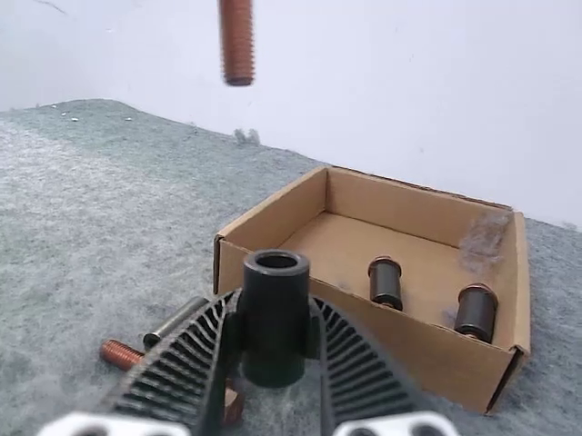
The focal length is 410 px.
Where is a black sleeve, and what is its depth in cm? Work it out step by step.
Location: (275, 328)
Opposite edges: (273, 249), (273, 387)
Size in pixels = 387 - 249 = 138 px
True size ≈ 4.0 cm
Distance = focal length · true size / size in pixels = 410 · 4.0 / 138 = 11.9 cm
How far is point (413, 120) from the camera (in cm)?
43.5
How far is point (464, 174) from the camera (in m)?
0.430
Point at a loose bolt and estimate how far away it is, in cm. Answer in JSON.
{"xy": [119, 353], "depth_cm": 19.6}
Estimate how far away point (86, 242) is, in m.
0.294
